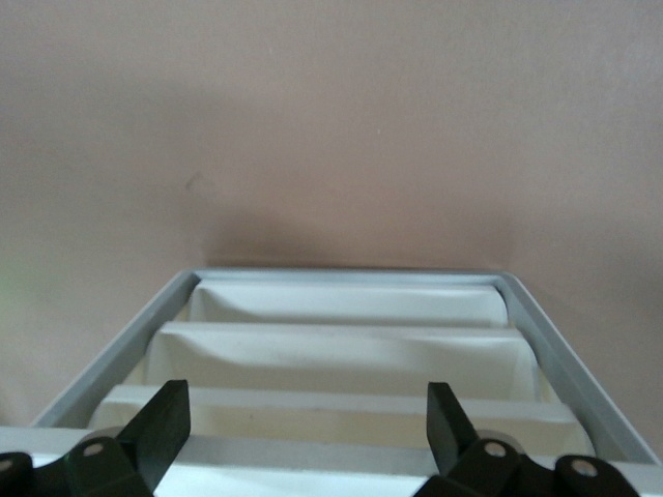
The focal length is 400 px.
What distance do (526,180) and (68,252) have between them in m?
0.41

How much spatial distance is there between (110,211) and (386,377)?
274mm

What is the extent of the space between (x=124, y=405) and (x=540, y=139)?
1.044 ft

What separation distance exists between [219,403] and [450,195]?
0.724 ft

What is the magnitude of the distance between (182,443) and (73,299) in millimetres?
326

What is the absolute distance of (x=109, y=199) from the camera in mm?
347

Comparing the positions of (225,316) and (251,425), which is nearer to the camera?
(251,425)

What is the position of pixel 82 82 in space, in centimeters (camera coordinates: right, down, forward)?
(-19.6, -13.2, 30.8)

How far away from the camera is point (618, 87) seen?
0.27 metres

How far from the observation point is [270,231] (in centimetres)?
34.3

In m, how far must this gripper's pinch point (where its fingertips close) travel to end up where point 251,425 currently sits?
0.07

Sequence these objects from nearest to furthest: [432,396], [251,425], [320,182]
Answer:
1. [432,396]
2. [251,425]
3. [320,182]

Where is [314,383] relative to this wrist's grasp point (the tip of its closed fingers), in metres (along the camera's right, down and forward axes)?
(-0.004, 0.031, 0.122)

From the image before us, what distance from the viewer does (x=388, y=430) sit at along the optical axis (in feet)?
0.68

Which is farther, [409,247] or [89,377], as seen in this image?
[409,247]

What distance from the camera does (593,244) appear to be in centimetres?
31.6

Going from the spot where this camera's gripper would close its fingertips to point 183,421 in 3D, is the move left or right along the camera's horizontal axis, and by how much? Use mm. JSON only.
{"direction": "left", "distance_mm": 44}

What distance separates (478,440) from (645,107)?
0.926ft

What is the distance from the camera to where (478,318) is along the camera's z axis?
0.33 m

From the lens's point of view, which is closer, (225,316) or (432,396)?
(432,396)

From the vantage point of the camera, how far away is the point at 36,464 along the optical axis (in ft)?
0.53

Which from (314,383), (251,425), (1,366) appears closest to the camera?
(251,425)

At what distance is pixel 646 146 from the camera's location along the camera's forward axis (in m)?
0.28

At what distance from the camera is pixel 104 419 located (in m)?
0.21

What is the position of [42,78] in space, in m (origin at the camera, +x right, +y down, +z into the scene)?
(-0.228, -0.136, 0.311)

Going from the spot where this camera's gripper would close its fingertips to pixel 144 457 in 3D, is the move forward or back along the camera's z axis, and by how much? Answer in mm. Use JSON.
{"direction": "back", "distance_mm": 49}

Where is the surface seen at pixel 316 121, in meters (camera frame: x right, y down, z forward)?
(-0.014, -0.099, 0.301)
